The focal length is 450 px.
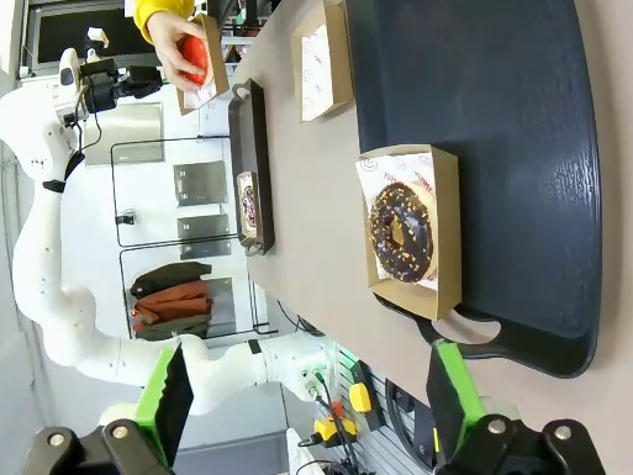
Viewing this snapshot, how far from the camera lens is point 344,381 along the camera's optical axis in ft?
3.342

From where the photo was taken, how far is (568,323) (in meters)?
0.267

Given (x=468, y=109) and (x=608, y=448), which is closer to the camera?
(x=608, y=448)

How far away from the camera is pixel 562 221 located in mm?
267

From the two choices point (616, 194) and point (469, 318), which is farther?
point (469, 318)

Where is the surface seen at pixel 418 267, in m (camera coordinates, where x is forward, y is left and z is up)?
(0.400, -0.093, -0.027)

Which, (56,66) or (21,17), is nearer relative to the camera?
(21,17)

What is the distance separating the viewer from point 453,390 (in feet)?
0.355

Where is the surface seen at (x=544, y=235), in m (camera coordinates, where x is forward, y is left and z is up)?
(0.282, -0.158, 0.001)

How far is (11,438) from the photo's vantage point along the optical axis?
2691 millimetres

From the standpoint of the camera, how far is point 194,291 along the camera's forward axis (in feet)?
13.630

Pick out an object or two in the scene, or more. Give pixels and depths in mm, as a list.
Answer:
- chocolate donut (406,231): 405 mm

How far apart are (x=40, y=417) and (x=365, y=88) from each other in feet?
14.515

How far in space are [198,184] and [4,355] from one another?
2.493 metres

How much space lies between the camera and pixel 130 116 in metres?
4.151

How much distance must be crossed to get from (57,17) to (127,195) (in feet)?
7.272

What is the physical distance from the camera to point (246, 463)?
181.73 inches

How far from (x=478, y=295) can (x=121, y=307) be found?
4.300m
